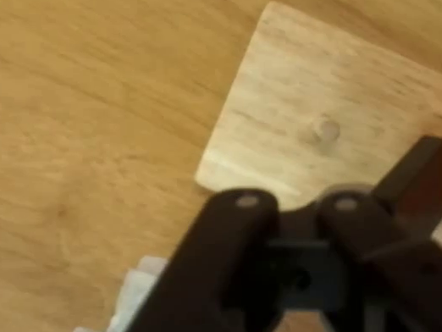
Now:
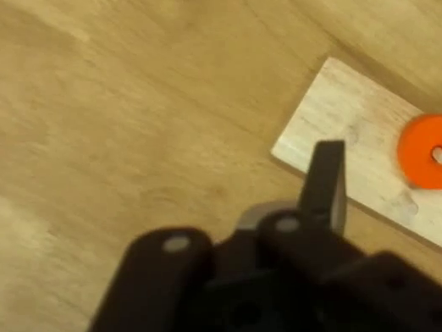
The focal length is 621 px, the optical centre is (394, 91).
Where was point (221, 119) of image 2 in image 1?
[51, 84]
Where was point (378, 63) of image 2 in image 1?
out of view
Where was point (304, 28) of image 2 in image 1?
out of view
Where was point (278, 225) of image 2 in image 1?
on the gripper
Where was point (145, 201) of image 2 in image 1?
out of view
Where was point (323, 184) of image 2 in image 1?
on the gripper
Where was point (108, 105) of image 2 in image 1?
out of view
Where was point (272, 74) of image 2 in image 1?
out of view
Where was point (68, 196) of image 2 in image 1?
out of view
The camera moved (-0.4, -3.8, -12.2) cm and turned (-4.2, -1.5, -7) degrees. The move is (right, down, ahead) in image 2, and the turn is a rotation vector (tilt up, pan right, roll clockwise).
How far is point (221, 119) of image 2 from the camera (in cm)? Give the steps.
In image 1: (51, 84)
Lens distortion: small
Without the rotation = (51, 84) rotated by (4.2, 1.5, 7) degrees = (76, -2)
Disparity in x = 76 − 221 = -145 px
Pixels from centre = 76 − 394 = -318 px
Depth = (focal length × move right − pixels from centre × move ahead) / disparity = (621 × (-0.4) − (-318) × (-12.2)) / (-145) = (-248.4 − 3879.6) / (-145) = -4128 / (-145) = 28.5 cm
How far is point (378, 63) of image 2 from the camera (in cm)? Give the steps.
In image 1: out of view, so can't triangulate
Depth ≈ 30.0 cm
